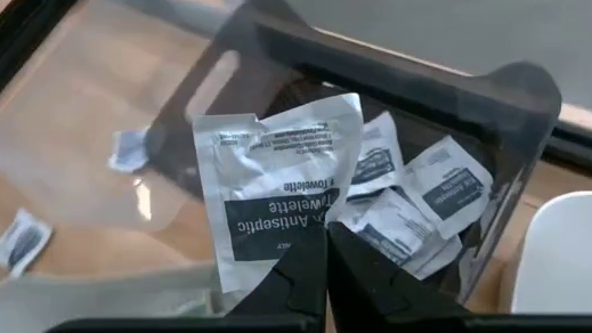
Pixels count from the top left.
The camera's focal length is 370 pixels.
Operator: Taking depth into account, what's the distance between pixel (261, 104) and pixel (338, 317)? Reply in plain English.
Robot: Pixel (261, 104) and pixel (338, 317) sit about 9.4 inches from each other.
Operator: What distance separates pixel (261, 104) from the camera? Reply in plain English.
Robot: The z-distance from the camera to pixel (261, 104) is 12.0 inches.
Operator: How big is the depth gap between pixel (367, 132) and pixel (499, 331)? Reply in plain English.
Robot: With pixel (499, 331) set to zero depth, pixel (367, 132) sits at 8.8 inches.
Operator: Which one is less deep in the scene, pixel (376, 92) or pixel (136, 78)? Reply in plain English.
Robot: From the camera's viewpoint, the closer of pixel (376, 92) and pixel (136, 78) is pixel (376, 92).
